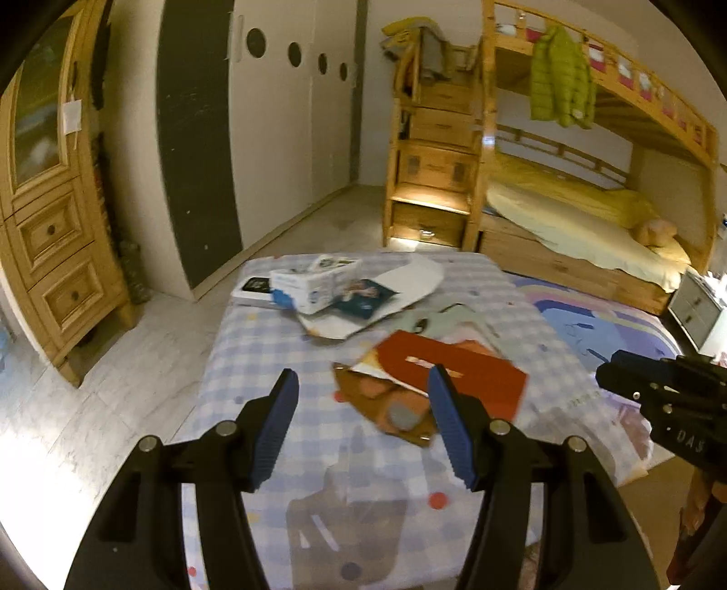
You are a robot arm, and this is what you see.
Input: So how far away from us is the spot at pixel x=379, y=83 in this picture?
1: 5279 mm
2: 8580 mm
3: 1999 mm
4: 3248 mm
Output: 3
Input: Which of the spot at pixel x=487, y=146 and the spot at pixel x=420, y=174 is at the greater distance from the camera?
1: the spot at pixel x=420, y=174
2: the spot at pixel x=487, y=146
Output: 1
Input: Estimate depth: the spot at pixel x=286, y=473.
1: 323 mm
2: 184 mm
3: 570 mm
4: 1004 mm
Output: 2
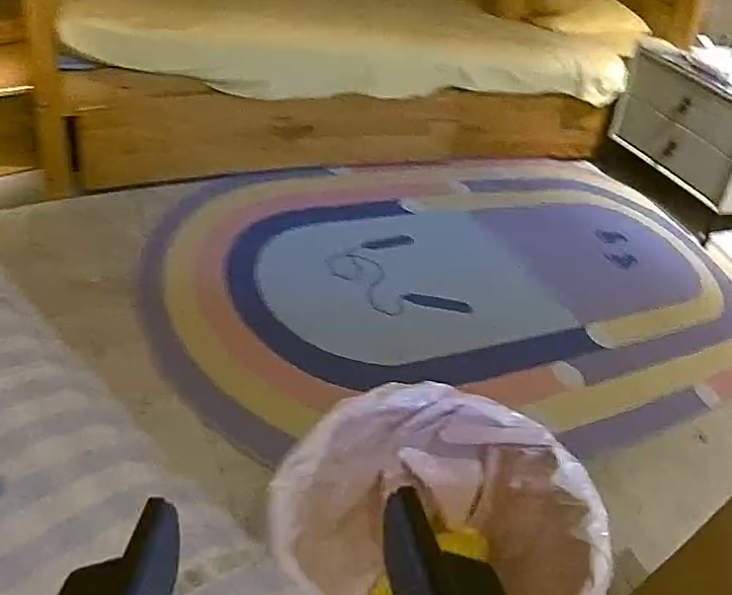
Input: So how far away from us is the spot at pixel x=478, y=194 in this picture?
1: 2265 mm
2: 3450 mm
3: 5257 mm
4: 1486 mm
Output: 4
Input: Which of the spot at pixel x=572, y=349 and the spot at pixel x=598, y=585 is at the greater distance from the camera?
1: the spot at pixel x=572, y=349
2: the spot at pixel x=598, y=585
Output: 1
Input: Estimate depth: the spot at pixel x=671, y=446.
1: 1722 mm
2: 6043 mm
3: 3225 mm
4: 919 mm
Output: 4
